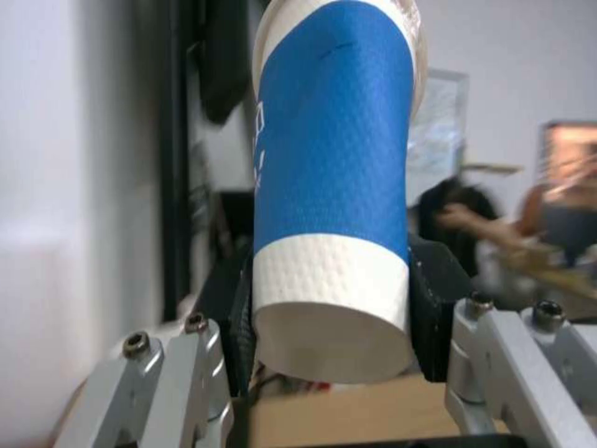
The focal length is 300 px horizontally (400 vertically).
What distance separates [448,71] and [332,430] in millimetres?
2926

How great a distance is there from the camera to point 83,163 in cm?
45.8

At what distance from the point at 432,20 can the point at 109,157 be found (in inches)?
116.78

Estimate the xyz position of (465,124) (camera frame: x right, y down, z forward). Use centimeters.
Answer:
(156.0, -71.4, 278.8)

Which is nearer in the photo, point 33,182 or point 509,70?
point 33,182

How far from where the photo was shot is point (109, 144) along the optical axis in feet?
1.823

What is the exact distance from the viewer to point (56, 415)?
402mm

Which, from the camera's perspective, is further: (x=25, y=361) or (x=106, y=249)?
(x=106, y=249)

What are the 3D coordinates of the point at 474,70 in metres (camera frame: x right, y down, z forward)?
(1.634, -1.087, 2.769)

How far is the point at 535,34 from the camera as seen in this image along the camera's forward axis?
280.7 centimetres

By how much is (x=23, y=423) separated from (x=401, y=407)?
57.0 cm

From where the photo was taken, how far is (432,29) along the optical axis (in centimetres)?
270.3

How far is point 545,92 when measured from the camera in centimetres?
280.0

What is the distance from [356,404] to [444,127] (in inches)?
106.93

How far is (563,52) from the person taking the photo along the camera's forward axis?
110.69 inches

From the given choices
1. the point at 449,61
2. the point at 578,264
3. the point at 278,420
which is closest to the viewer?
the point at 278,420

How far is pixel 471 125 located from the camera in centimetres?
278.9

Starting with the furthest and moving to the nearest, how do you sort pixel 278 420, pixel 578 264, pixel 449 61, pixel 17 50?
pixel 449 61, pixel 578 264, pixel 278 420, pixel 17 50

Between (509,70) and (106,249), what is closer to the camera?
(106,249)

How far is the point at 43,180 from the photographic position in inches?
15.15

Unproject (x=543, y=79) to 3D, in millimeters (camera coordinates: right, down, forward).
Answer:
(2320, -1045, 2811)

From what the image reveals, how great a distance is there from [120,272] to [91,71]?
28.2cm

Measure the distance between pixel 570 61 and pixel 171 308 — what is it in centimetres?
379.6
